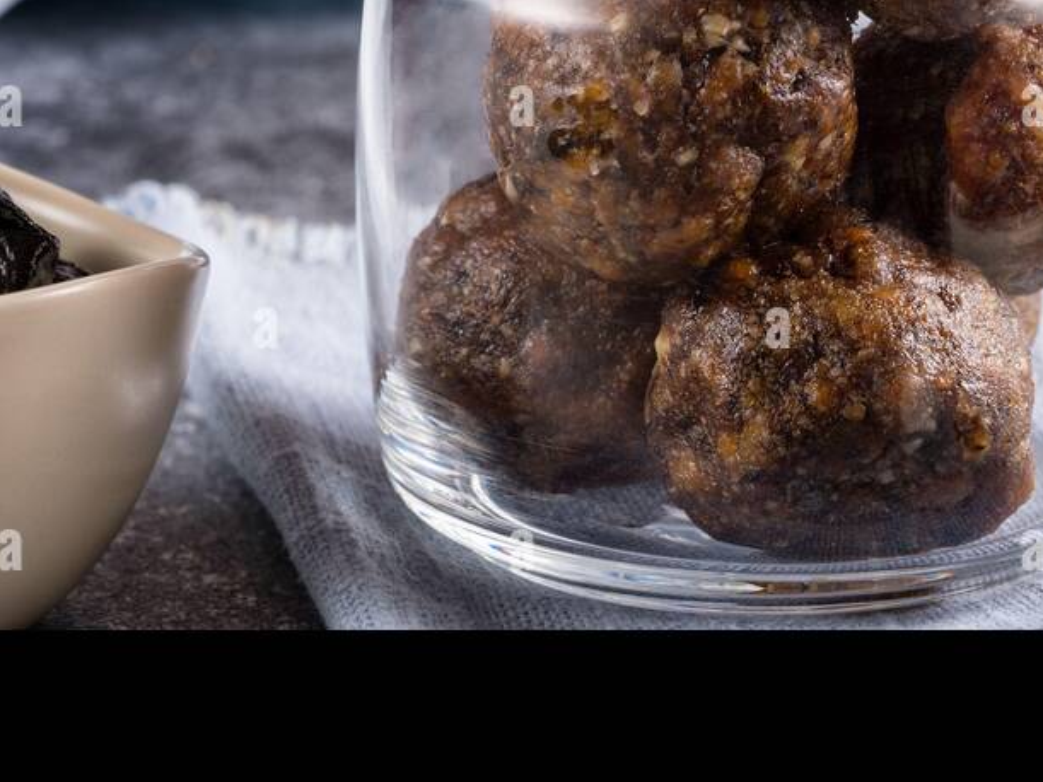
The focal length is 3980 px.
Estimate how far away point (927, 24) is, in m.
0.39
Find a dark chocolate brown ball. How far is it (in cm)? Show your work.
Position in the image: (845, 395)
Opposite edges: (649, 381), (1031, 412)
Apparent size = sqrt((1031 - 649)^2 + (412 - 381)^2) = 383 px
Physical size ≈ 3.7 cm
Distance = focal length * physical size / apparent size = 3980 * 3.7 / 383 = 38.4 cm
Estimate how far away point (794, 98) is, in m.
0.38
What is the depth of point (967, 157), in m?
0.39
